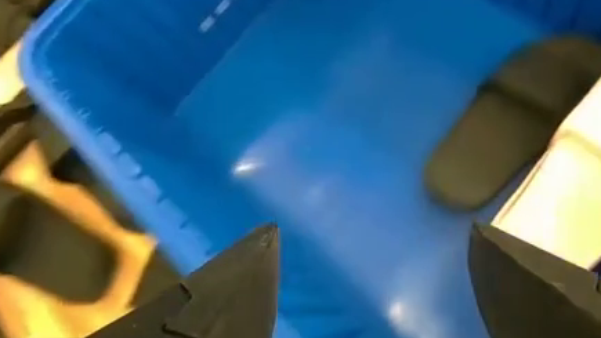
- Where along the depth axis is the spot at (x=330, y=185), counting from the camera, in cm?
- 52.1 centimetres
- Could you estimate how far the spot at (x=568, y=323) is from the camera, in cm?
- 6.5 centimetres
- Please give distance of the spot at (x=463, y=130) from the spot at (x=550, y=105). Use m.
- 0.088 metres
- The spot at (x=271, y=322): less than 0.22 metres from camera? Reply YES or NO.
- YES
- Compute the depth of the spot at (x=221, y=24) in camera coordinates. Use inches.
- 23.5 inches
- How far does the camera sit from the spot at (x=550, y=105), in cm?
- 42.6 centimetres
